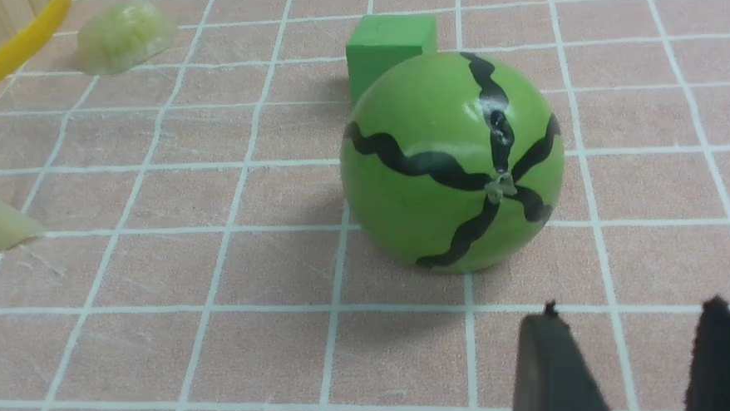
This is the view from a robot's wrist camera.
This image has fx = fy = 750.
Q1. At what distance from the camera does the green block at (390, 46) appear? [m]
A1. 0.325

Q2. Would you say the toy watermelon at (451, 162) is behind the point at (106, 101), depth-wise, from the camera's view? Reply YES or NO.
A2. NO

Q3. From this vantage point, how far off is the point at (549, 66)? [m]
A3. 0.364

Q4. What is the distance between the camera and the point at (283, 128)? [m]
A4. 0.353

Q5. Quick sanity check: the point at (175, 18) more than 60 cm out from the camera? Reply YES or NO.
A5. NO

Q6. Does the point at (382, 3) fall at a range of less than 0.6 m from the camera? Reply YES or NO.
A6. YES

